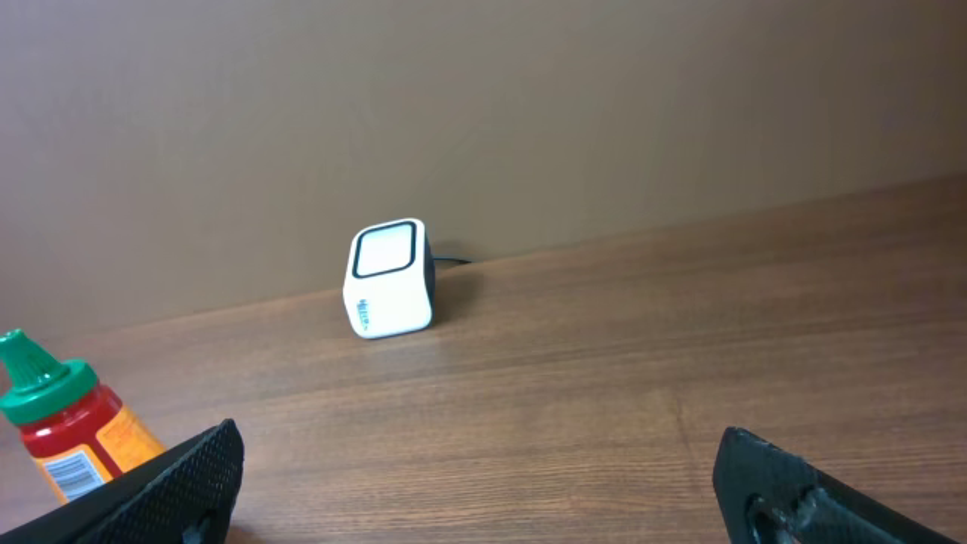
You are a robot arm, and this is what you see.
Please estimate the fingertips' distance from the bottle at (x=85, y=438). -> 27.2cm, roughly.
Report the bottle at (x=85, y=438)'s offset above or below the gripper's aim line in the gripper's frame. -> The gripper should go 11.9cm down.
